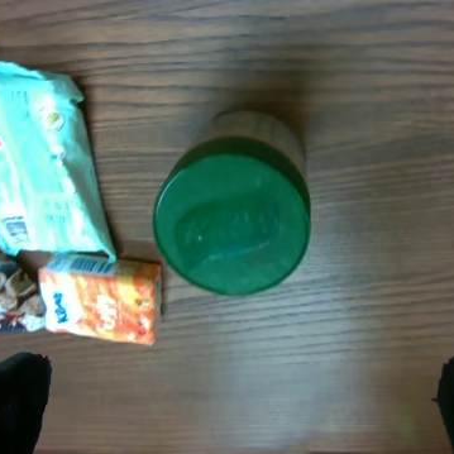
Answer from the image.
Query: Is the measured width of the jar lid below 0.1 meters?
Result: Yes.
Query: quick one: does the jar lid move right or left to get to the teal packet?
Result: Left.
